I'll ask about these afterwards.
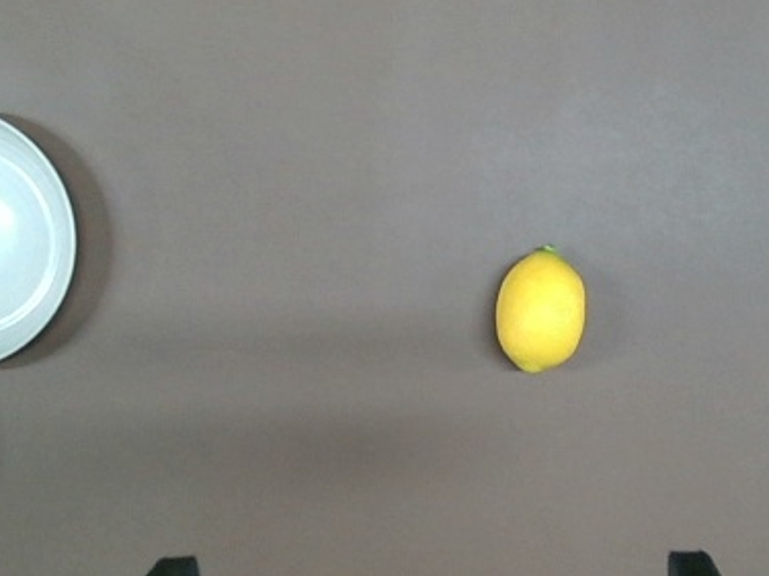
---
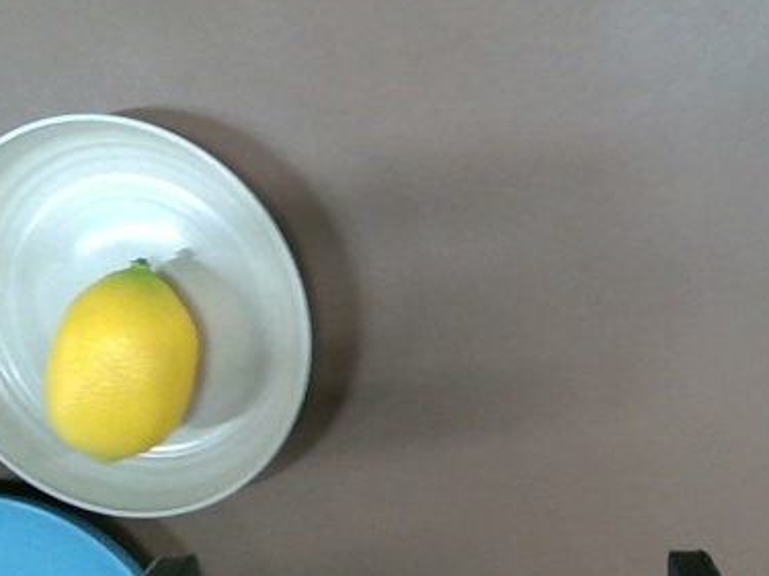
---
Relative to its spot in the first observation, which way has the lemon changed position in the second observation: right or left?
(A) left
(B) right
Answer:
(A)
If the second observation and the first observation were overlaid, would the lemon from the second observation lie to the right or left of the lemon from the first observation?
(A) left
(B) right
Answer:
(A)
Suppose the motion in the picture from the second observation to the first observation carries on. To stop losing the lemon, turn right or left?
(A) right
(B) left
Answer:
(A)
